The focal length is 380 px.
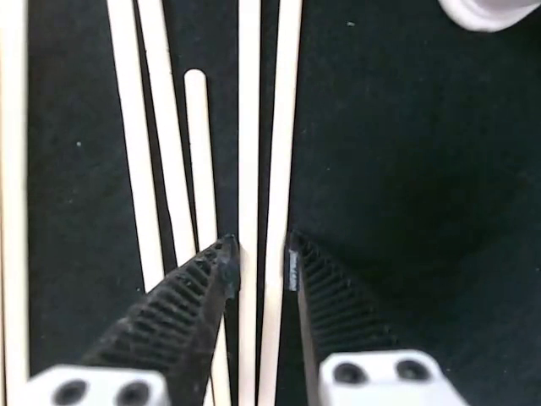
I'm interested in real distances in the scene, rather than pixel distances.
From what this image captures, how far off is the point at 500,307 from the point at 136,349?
0.13 m

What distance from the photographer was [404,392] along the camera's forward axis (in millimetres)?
70

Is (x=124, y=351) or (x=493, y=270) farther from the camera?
(x=493, y=270)

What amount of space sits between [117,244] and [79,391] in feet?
0.16

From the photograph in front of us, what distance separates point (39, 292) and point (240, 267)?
2.36 inches

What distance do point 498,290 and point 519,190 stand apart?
0.04 m

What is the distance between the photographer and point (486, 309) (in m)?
0.14

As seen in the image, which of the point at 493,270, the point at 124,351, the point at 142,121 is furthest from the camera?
the point at 493,270

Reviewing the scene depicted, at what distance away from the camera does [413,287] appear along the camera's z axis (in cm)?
13.4

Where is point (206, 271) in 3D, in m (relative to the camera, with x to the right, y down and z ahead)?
(-0.017, 0.021, 0.108)

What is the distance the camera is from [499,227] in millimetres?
133

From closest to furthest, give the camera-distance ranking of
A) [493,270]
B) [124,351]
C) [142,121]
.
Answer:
[124,351], [142,121], [493,270]

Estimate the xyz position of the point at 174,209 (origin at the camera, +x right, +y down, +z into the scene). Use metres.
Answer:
(-0.027, 0.004, 0.114)

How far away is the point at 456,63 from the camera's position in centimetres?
11.7

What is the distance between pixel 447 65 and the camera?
11.6cm

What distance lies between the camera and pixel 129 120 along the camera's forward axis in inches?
4.16

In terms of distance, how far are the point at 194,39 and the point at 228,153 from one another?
32 mm

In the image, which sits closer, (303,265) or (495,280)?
(303,265)

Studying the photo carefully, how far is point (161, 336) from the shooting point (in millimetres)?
86

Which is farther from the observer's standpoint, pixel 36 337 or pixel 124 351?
pixel 36 337

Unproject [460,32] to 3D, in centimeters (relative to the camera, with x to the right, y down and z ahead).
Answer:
(5.8, -4.9, 11.5)

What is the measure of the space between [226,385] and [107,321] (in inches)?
1.84

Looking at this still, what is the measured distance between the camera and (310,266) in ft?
0.35
